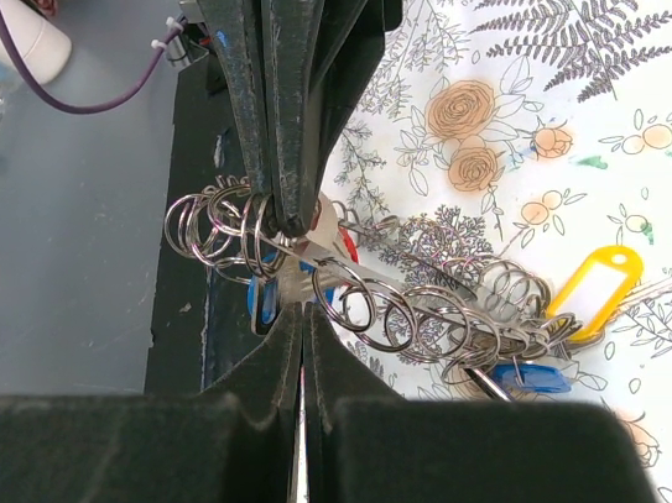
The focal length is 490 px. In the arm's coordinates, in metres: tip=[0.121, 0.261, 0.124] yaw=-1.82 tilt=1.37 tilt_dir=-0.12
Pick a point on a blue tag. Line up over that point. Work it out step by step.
Blue tag: at (540, 380)
Going straight down, the gripper lands at: (426, 379)
Offset right in the image ≈ 0.051 m
Offset up in the image ≈ -0.007 m
Image right, in the arm's axes = (cos(yaw), sin(yaw)) = (cos(-1.82), sin(-1.82)) = (-0.247, -0.969)
Image up, in the arm's axes = (-sin(yaw), cos(yaw)) = (0.969, -0.247)
Move = offset right · image right + offset up · image up = 0.051 · (-0.247, -0.969) + (-0.007) · (0.969, -0.247) = (-0.019, -0.048) m
Goal = tip + move = (0.121, 0.261) + (-0.019, -0.048) = (0.102, 0.213) m
Length of the move = √((-0.019)² + (-0.048)²) = 0.052 m
Already lined up (within 0.02 m)? 0.052 ≥ 0.02, so no
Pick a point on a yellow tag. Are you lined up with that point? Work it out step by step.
Yellow tag: at (611, 271)
Going straight down, the gripper lands at: (426, 379)
Offset right in the image ≈ 0.088 m
Offset up in the image ≈ 0.037 m
Image right, in the arm's axes = (cos(yaw), sin(yaw)) = (cos(-1.82), sin(-1.82)) = (-0.247, -0.969)
Image up, in the arm's axes = (-sin(yaw), cos(yaw)) = (0.969, -0.247)
Move = offset right · image right + offset up · image up = 0.088 · (-0.247, -0.969) + 0.037 · (0.969, -0.247) = (0.014, -0.094) m
Goal = tip + move = (0.121, 0.261) + (0.014, -0.094) = (0.135, 0.167) m
Length of the move = √(0.014² + (-0.094)²) = 0.095 m
Lined up (within 0.02 m)? 0.095 ≥ 0.02, so no
